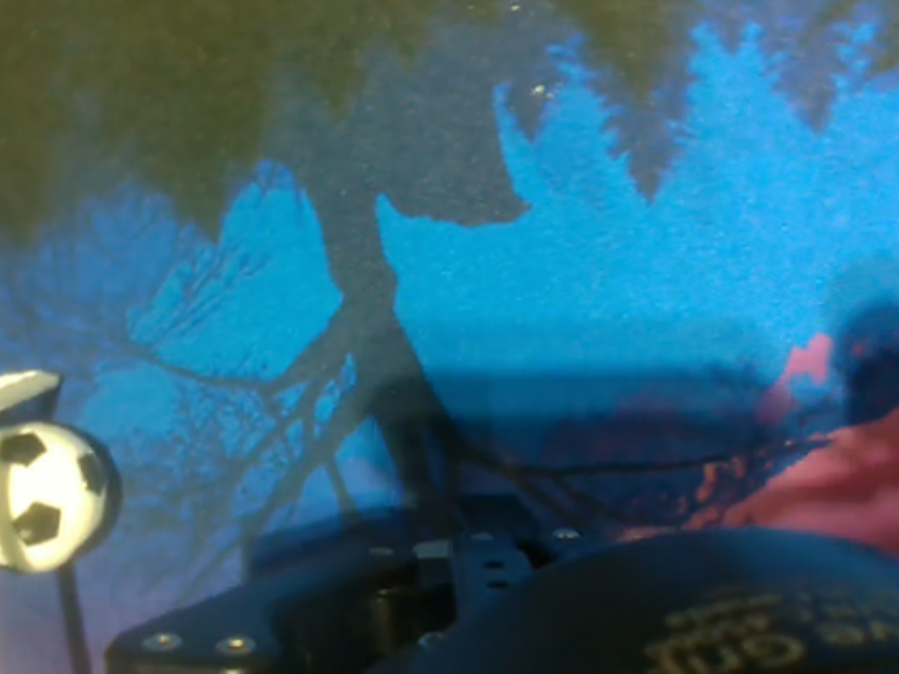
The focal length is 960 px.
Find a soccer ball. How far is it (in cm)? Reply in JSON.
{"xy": [39, 481], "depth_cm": 22.1}
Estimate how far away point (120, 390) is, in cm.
24.8
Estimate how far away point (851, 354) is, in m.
0.22
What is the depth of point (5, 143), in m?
0.25
